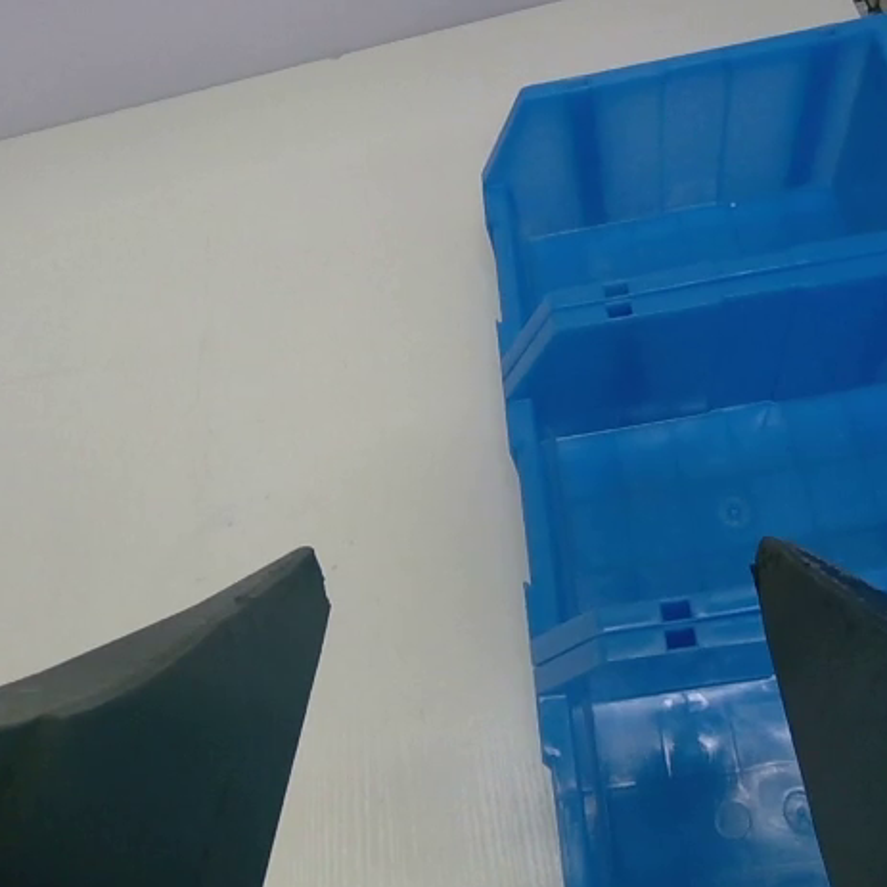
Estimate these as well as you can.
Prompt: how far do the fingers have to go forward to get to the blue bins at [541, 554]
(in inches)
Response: 4.7 in

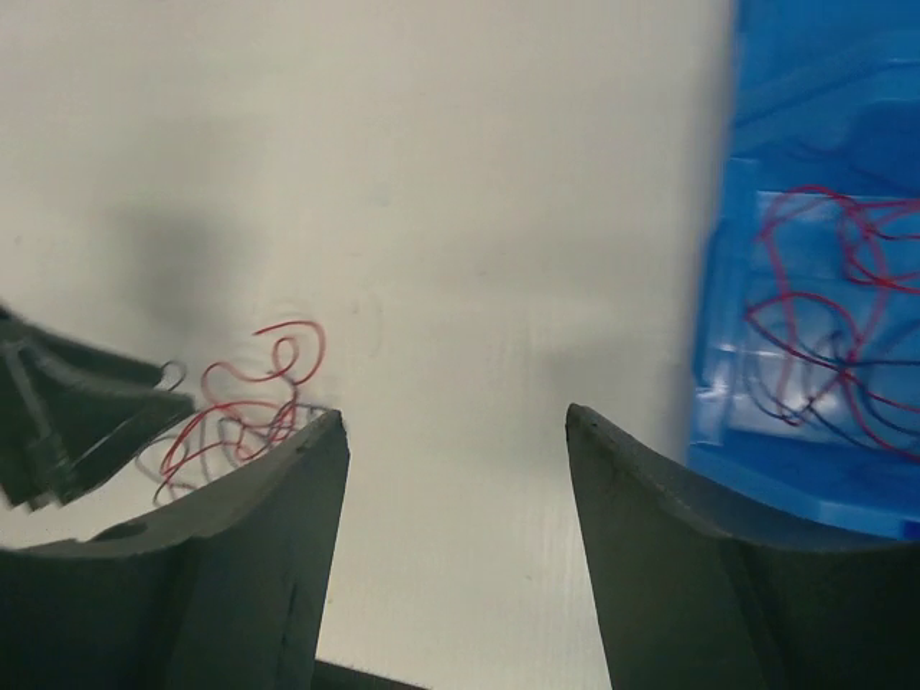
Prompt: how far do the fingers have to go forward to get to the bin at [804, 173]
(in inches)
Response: 5.5 in

